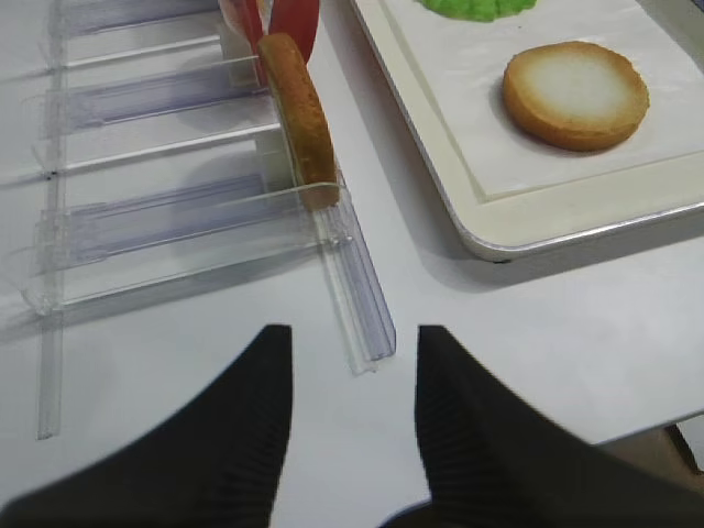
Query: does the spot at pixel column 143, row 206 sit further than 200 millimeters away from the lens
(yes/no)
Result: yes
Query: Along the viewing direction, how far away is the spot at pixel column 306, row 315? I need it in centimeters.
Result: Close to 30.1 centimeters.
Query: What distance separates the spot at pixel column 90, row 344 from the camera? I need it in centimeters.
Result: Somewhere near 29.2 centimeters.
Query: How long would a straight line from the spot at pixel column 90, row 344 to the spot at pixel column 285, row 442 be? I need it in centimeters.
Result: 22.3 centimeters or so.
